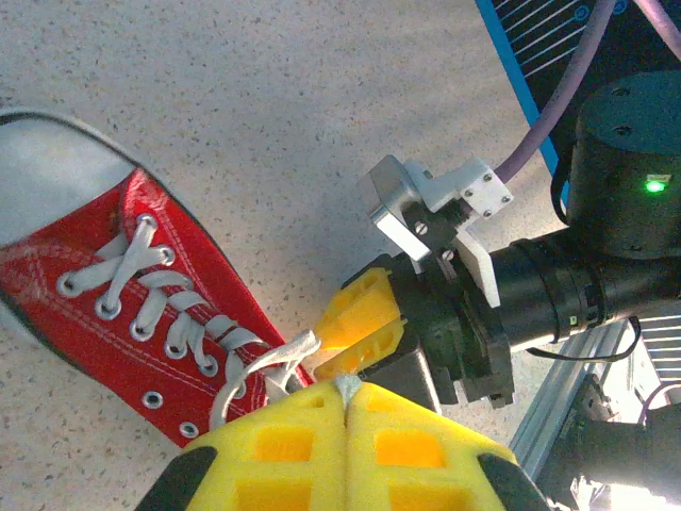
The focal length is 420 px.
What depth would a depth sensor at the camera report for the red canvas sneaker located at <203, 267>, in cm? No need to be exact. Answer: 20
The spot at pixel <468, 124> — depth, in cm? No need to be exact. Answer: 47
How far away from the viewer does the spot at pixel <119, 128> sit, in cm? No need to be exact. Answer: 23
Is the spot at pixel <31, 219> nearer to the camera than the spot at pixel <276, 280>, or the other way round? Answer: spot at pixel <31, 219>
Between the spot at pixel <119, 128> and the red canvas sneaker located at <203, 267>, how far is it, in cm? No need to be exact. Answer: 10
